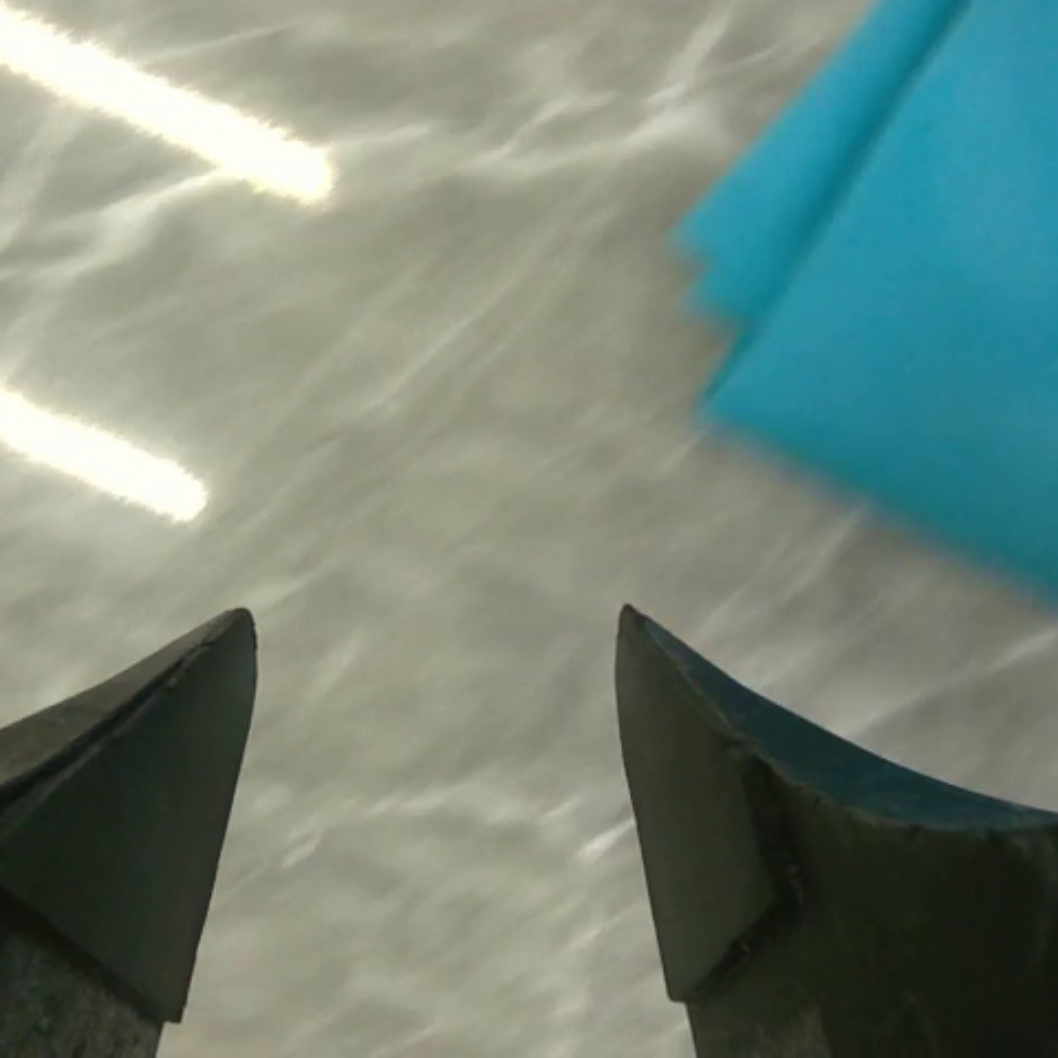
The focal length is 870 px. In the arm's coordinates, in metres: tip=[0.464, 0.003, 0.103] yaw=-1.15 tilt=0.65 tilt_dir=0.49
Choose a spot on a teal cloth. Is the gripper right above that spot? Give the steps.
Teal cloth: pixel (926, 247)
Going straight down, the gripper lands at: (464, 518)
Gap right in the image ~ 0.100 m
Gap up in the image ~ 0.067 m
Image right, in the arm's axes = (cos(yaw), sin(yaw)) = (cos(-1.15), sin(-1.15)) = (0.408, -0.913)
Image up, in the arm's axes = (-sin(yaw), cos(yaw)) = (0.913, 0.408)
Move = gap right * image right + gap up * image up = 0.100 * (0.408, -0.913) + 0.067 * (0.913, 0.408) = (0.102, -0.064) m
New position = tip + move = (0.464, 0.003) + (0.102, -0.064) = (0.566, -0.061) m
Length of the move = sqrt(0.102**2 + (-0.064)**2) = 0.120 m
Lined up (within 0.02 m)? 0.120 >= 0.02, so no
